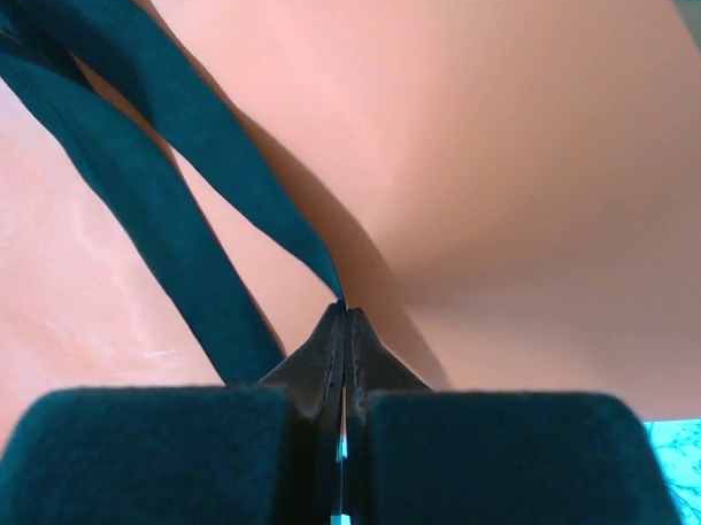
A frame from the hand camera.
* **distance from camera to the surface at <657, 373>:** 137 mm
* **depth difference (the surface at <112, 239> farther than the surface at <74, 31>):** 44 mm
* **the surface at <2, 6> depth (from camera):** 118 mm
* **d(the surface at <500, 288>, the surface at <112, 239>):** 136 mm
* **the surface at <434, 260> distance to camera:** 134 mm
